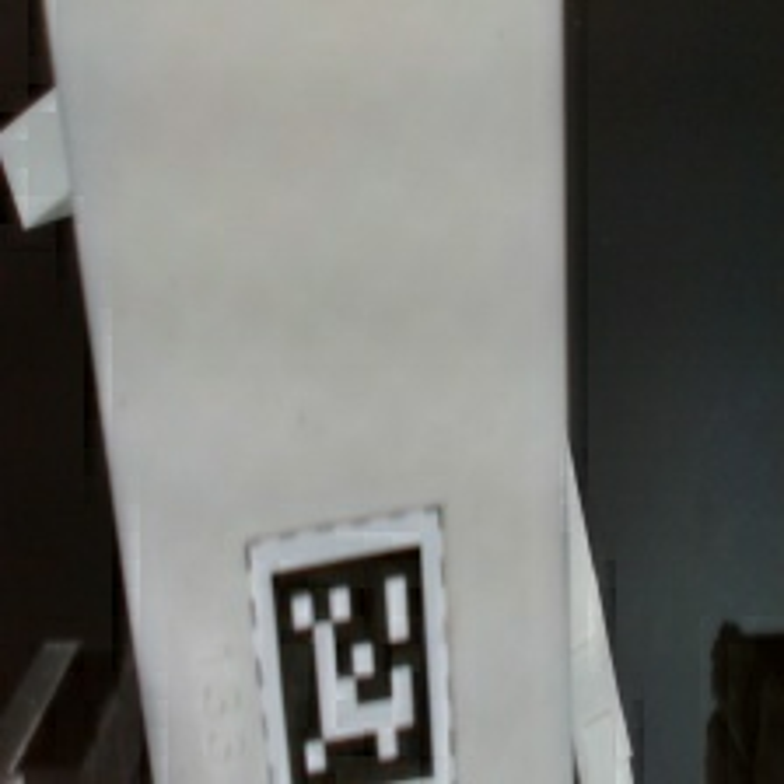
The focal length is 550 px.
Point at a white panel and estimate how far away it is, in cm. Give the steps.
Location: (334, 316)
Edges: (99, 393), (564, 390)
Size in pixels = √((564 − 99)² + (393 − 390)²) = 465 px
True size ≈ 5.6 cm
Distance from the camera = focal length × true size ÷ size in pixels = 550 × 5.6 ÷ 465 = 6.6 cm
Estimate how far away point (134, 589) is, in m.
0.071
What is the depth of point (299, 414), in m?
0.067
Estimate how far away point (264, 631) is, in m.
0.071
